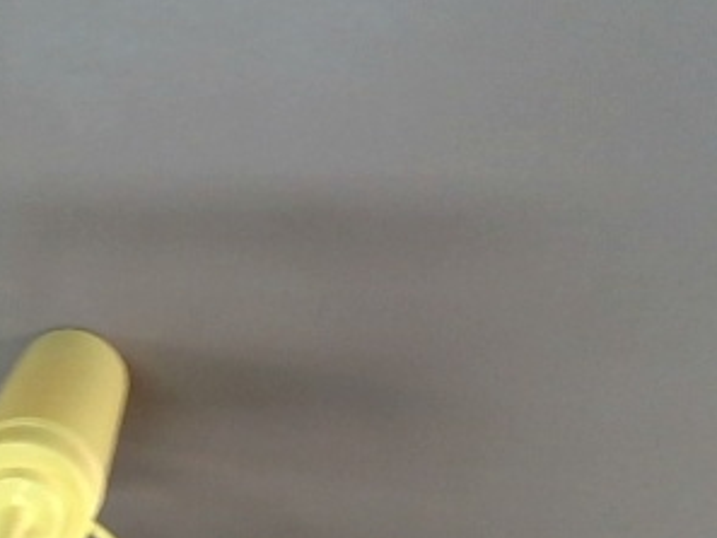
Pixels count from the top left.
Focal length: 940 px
What depth does the camera see the spot at pixel [172, 307] at?
Relative to the camera, the spot at pixel [172, 307] sits at a depth of 532 mm.
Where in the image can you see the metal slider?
I don't see the metal slider anywhere in the frame.
Do you see a bottle anywhere?
Yep
